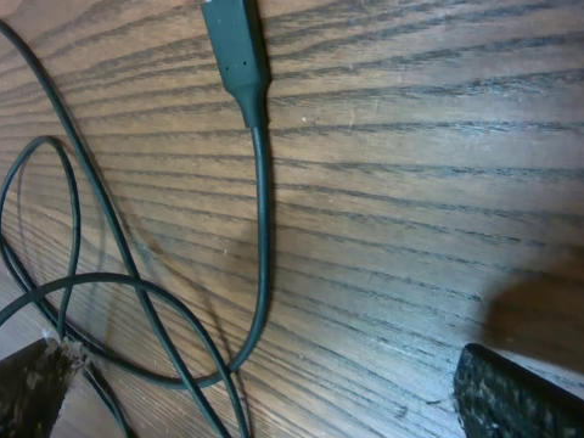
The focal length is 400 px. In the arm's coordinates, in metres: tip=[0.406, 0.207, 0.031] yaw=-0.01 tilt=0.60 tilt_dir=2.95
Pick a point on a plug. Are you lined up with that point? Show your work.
Plug: at (243, 55)
Spot straight below the gripper: (334, 295)
Gap right in the picture ≈ -0.029 m
Gap up in the picture ≈ 0.072 m
Picture right, in the arm's axes = (cos(yaw), sin(yaw)) = (cos(-0.01), sin(-0.01)) = (1.000, -0.010)
Picture up, in the arm's axes = (-sin(yaw), cos(yaw)) = (0.010, 1.000)
Move = gap right * picture right + gap up * picture up = -0.029 * (1.000, -0.010) + 0.072 * (0.010, 1.000) = (-0.028, 0.072) m
New position = tip + move = (0.406, 0.207) + (-0.028, 0.072) = (0.378, 0.279) m
Length of the move = sqrt((-0.028)^2 + 0.072^2) = 0.077 m
Lined up (within 0.02 m)? 0.077 >= 0.02, so no
